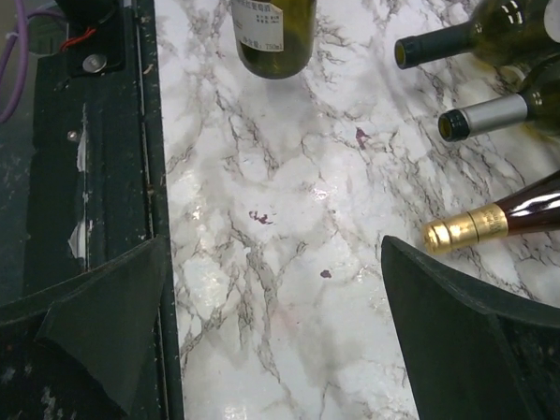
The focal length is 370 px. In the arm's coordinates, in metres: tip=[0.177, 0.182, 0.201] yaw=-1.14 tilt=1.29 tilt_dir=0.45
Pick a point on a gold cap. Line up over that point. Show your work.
Gold cap: pixel (467, 228)
Spot straight below the gripper: (297, 307)
Error right in the picture ≈ 0.144 m
Error up in the picture ≈ 0.054 m
Picture right, in the arm's axes = (cos(yaw), sin(yaw)) = (cos(-1.14), sin(-1.14)) = (0.418, -0.909)
Picture up, in the arm's axes = (-sin(yaw), cos(yaw)) = (0.909, 0.418)
Move = error right × picture right + error up × picture up = 0.144 × (0.418, -0.909) + 0.054 × (0.909, 0.418) = (0.109, -0.108) m
New position = tip + move = (0.177, 0.182) + (0.109, -0.108) = (0.286, 0.074) m
Distance to move = √(0.109² + (-0.108)²) = 0.153 m
Lined up already (within 0.02 m)? 0.153 ≥ 0.02, so no
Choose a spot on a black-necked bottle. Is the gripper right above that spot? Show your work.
Black-necked bottle: pixel (503, 34)
Spot straight below the gripper: (297, 307)
Error right in the picture ≈ 0.206 m
Error up in the picture ≈ 0.237 m
Picture right, in the arm's axes = (cos(yaw), sin(yaw)) = (cos(-1.14), sin(-1.14)) = (0.418, -0.909)
Picture up, in the arm's axes = (-sin(yaw), cos(yaw)) = (0.909, 0.418)
Move = error right × picture right + error up × picture up = 0.206 × (0.418, -0.909) + 0.237 × (0.909, 0.418) = (0.302, -0.088) m
New position = tip + move = (0.177, 0.182) + (0.302, -0.088) = (0.479, 0.094) m
Distance to move = √(0.302² + (-0.088)²) = 0.315 m
Lined up (within 0.02 m)? 0.315 ≥ 0.02, so no
